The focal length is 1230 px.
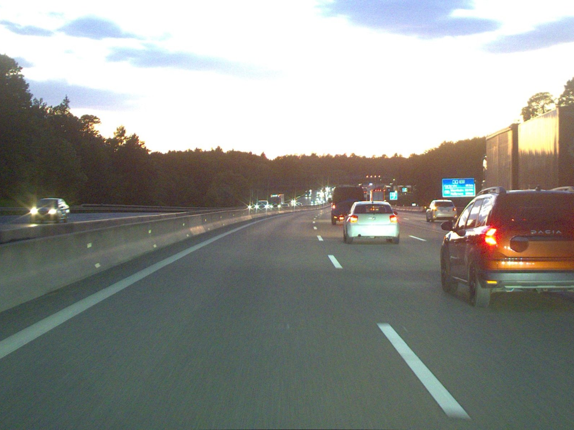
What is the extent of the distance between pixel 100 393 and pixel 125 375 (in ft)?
3.68

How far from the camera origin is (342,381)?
1026 cm

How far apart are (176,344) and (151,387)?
2.75 meters

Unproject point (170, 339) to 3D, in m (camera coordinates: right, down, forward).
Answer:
(-1.26, 1.34, 13.29)

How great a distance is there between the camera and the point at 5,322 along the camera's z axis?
582 inches

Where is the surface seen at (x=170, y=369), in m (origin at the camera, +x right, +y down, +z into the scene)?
(-1.04, 1.37, 10.91)

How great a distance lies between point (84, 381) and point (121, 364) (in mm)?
980

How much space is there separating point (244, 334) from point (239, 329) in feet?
1.59

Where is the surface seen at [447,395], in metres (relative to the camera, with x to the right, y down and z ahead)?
(1.26, 1.40, 9.61)

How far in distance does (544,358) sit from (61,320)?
20.5ft

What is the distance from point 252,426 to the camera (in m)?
8.25

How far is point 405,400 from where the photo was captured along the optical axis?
30.5 ft

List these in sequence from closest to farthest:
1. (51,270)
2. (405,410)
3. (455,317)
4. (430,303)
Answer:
(405,410) < (455,317) < (430,303) < (51,270)

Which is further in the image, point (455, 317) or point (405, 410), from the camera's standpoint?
point (455, 317)

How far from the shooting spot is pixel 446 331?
1418cm

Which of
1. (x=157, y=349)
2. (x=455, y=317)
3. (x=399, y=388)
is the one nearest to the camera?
(x=399, y=388)

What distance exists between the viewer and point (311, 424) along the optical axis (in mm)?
8291

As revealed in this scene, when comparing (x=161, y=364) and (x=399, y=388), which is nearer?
(x=399, y=388)

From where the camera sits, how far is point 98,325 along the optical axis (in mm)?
14574

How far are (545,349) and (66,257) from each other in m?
10.4

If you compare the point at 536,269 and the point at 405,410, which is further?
the point at 536,269

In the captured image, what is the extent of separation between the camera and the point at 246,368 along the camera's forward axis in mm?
11036

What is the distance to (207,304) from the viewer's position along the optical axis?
57.2 ft
